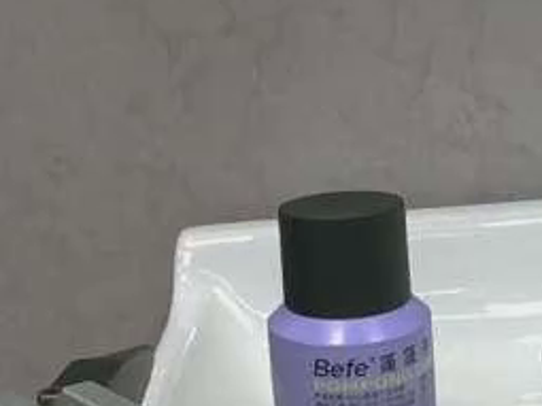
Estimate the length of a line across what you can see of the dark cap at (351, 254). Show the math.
Actual span ≈ 3.2 cm
Edges: (281, 259), (406, 251)
Apparent span = √((406 − 281)² + (259 − 251)²) = 125 px
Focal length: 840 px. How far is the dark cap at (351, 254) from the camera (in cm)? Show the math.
Depth = focal length × actual span / apparent span = 840 × 3.2 / 125 = 21.5 cm
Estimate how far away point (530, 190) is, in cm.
43.0
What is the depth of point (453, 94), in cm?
42.3
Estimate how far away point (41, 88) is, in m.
0.43
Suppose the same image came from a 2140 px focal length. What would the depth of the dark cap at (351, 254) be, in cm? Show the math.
Depth = focal length × actual span / apparent span = 2140 × 3.2 / 125 = 54.8 cm
